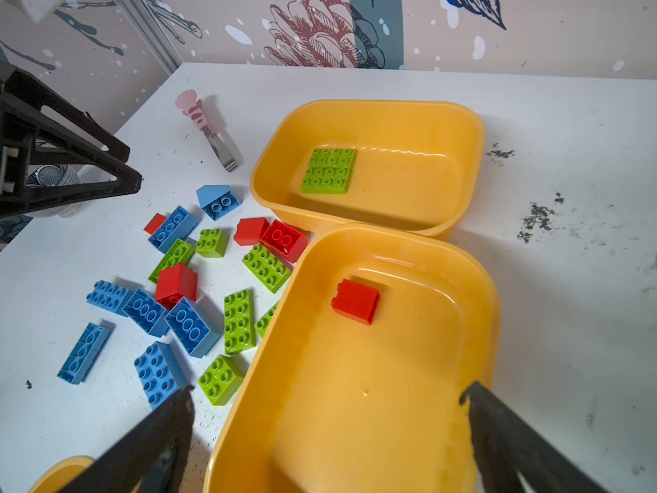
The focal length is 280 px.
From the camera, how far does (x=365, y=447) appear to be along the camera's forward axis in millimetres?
233

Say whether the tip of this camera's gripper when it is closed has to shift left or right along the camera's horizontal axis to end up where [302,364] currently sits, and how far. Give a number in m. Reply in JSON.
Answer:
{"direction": "left", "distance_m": 0.025}

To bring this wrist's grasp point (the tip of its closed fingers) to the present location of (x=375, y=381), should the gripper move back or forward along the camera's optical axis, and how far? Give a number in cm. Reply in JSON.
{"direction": "forward", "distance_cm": 15.7}

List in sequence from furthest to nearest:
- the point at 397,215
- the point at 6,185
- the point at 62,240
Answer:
1. the point at 62,240
2. the point at 397,215
3. the point at 6,185

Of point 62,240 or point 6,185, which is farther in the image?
point 62,240

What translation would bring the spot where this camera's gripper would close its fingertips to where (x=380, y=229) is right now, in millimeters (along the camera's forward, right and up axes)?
(150, 46, 63)

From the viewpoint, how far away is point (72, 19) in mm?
583

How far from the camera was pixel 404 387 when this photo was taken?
24.4 centimetres

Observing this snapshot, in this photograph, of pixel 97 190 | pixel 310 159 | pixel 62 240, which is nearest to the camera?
pixel 97 190

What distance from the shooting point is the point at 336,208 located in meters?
0.355

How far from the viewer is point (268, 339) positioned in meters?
0.233

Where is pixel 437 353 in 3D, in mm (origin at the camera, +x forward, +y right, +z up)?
(247, 97, -89)

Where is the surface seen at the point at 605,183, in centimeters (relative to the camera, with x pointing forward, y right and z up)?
(27.7, 28.2, 6.1)

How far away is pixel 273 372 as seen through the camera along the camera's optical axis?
244 mm

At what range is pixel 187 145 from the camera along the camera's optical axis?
53.1 cm

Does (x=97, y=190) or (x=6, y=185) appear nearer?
(x=6, y=185)

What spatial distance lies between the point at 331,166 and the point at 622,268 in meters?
0.313

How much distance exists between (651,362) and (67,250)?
74.8cm

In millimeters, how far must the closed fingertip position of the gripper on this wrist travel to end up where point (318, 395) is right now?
184

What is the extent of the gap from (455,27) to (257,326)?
461mm

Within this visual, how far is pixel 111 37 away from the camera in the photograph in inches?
25.27

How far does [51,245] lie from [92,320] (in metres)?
0.223

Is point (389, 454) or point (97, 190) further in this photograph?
point (389, 454)

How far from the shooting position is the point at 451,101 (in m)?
0.388

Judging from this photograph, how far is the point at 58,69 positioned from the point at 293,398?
0.793 metres

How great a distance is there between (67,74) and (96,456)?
708 millimetres

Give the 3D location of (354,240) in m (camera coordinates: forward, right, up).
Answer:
(0.266, 0.025, 0.005)
